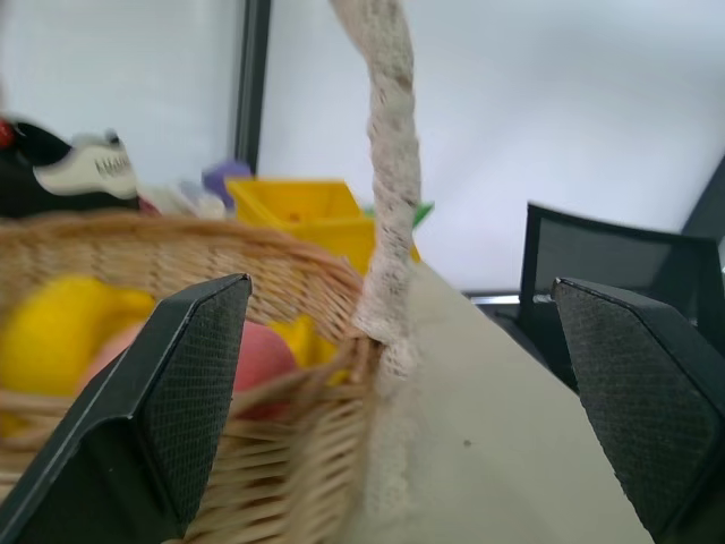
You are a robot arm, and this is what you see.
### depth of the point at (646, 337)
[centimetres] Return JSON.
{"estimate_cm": 7.0}

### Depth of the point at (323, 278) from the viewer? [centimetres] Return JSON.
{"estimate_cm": 27.8}

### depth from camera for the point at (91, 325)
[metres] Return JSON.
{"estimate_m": 0.208}

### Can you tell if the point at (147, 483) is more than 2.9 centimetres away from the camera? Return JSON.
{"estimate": true}

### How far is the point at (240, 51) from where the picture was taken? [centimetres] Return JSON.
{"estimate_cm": 80.1}

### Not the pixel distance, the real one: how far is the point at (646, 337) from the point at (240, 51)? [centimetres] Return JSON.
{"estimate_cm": 87.5}

